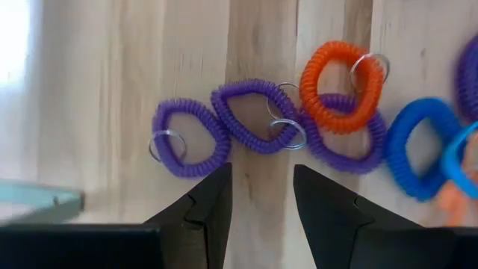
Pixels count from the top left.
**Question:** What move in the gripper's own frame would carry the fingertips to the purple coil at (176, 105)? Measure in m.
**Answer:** Move the gripper 0.052m left, 0.020m up and 0.059m forward.

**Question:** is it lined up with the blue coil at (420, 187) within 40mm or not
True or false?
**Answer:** false

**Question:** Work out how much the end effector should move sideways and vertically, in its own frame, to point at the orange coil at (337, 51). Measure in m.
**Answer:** Move the gripper 0.047m right and 0.054m up.

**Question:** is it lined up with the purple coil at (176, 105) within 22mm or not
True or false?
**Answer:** false

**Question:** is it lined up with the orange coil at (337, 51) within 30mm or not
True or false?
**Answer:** false

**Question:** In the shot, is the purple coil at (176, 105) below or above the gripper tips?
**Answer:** The purple coil at (176, 105) appears above the gripper tips in the shot.

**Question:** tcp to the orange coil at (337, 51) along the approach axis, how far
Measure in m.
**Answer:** 0.054m ahead.

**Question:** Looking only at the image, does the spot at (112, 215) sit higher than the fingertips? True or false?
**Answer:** False.

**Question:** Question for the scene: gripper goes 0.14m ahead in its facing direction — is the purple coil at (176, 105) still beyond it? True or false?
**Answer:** false

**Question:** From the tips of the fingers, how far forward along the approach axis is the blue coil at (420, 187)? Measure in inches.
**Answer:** The blue coil at (420, 187): 0.9in.

